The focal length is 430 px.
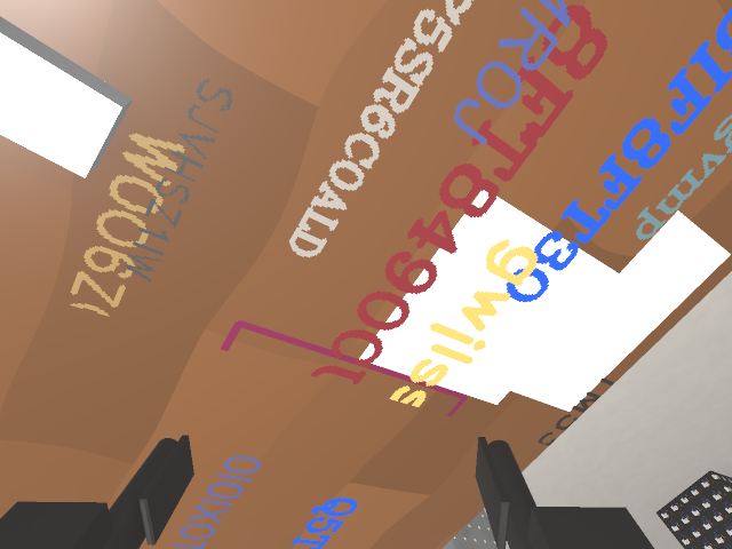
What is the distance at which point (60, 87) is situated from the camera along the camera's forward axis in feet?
0.361

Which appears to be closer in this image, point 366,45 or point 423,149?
point 366,45

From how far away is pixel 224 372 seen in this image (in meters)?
0.184

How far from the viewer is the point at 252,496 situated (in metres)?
0.232

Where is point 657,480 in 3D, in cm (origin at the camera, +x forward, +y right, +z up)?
(199.8, 134.7, -95.5)

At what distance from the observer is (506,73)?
0.475 ft

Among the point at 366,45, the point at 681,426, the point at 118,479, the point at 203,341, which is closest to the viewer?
the point at 366,45

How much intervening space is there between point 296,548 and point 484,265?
21.4 cm

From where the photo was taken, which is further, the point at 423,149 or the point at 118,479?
the point at 118,479

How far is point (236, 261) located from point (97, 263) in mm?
46

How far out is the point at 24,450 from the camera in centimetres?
18.3

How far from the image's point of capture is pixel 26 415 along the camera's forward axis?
17.4cm

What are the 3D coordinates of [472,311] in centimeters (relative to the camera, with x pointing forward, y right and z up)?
(19.7, 4.9, -1.7)

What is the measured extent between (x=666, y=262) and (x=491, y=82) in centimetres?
13.3

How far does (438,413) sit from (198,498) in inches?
5.20

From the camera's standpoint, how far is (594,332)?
223 millimetres

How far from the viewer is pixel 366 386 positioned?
207 millimetres

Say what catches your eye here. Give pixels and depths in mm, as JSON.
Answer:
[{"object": "block", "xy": [55, 103], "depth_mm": 112}]
